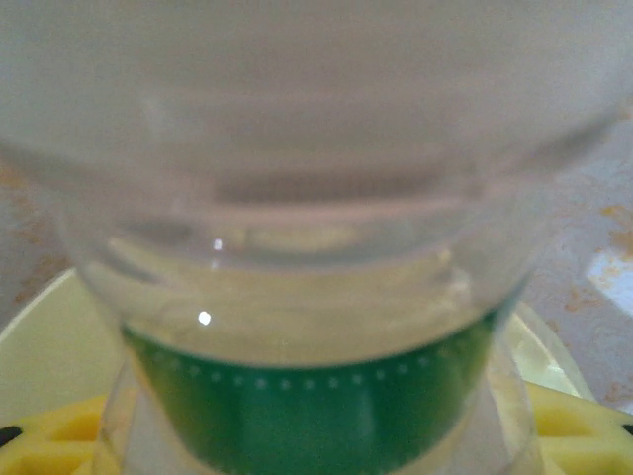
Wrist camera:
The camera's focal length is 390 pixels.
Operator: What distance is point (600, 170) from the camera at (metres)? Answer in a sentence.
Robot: Along the camera's viewing axis, point (600, 170) is 0.220 metres out.
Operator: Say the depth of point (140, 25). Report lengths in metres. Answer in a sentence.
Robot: Point (140, 25) lies at roughly 0.241 metres from the camera.
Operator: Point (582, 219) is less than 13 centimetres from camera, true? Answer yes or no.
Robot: No.
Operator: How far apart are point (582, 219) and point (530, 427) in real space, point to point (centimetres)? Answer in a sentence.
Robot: The straight-line distance between point (582, 219) and point (530, 427) is 21.7 centimetres.
